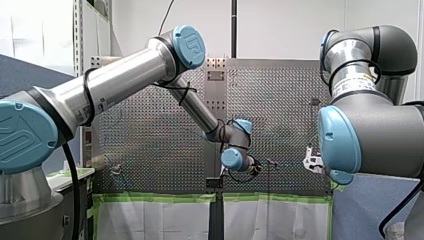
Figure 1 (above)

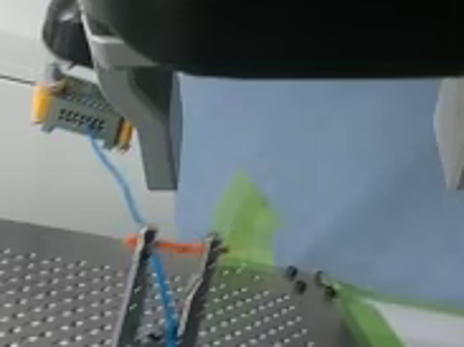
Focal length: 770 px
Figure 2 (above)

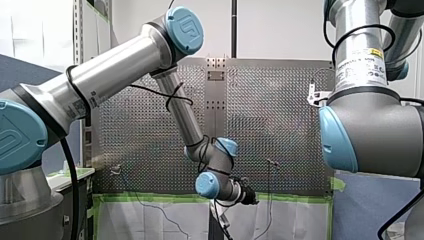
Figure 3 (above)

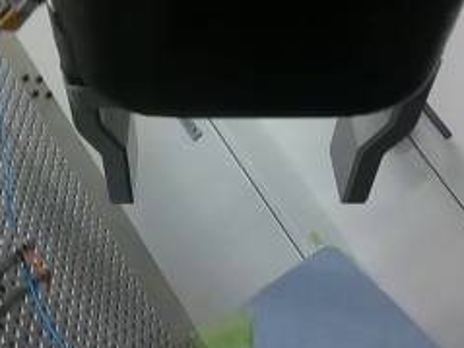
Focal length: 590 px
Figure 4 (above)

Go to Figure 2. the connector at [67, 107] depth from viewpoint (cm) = 46.0
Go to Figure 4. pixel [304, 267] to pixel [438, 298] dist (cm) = 35.8
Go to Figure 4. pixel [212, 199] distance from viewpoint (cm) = 126.0
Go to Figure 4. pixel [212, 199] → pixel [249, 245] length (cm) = 12.7
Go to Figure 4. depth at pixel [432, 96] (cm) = 131.4
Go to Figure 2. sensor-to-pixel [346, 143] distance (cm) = 107.2
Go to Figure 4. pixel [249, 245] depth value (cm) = 122.9
